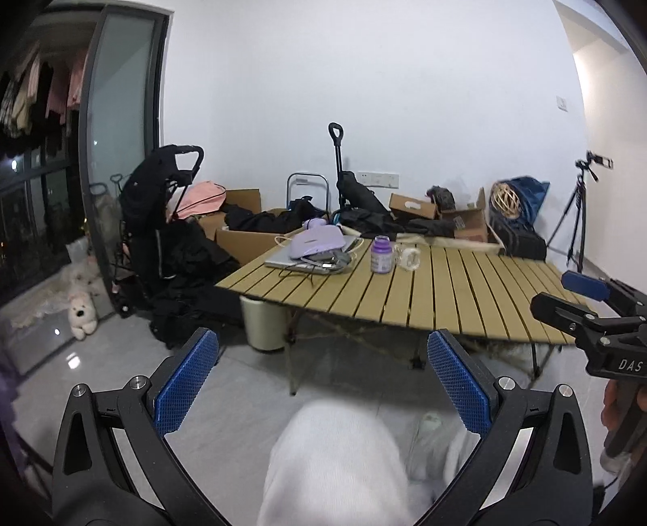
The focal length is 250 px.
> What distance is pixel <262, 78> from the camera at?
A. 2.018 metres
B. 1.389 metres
B. 1.389 metres
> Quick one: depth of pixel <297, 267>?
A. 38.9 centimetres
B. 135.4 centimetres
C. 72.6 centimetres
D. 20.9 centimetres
C. 72.6 centimetres
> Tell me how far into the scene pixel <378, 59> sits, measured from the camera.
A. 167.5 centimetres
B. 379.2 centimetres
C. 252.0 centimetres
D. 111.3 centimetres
D. 111.3 centimetres
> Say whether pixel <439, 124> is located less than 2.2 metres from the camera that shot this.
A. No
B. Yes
B. Yes
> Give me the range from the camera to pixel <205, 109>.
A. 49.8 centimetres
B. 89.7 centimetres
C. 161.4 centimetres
C. 161.4 centimetres
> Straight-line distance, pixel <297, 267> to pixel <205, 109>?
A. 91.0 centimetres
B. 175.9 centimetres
B. 175.9 centimetres
